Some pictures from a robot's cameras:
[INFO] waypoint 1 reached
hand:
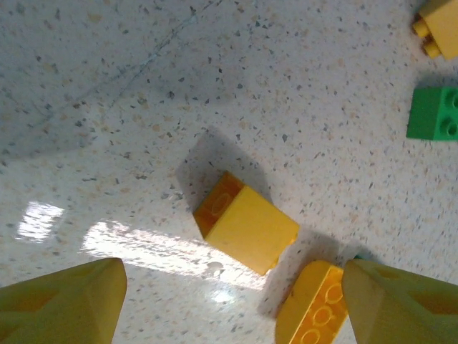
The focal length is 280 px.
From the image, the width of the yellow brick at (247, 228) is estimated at 0.031m.
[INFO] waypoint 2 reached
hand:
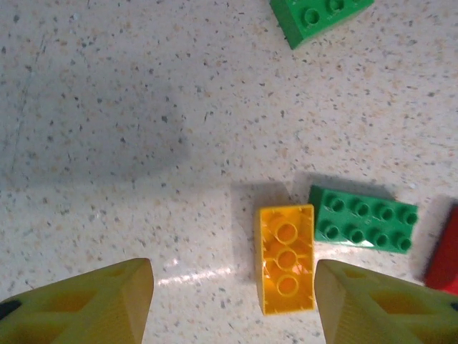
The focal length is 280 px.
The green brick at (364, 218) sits 0.168m from the camera.
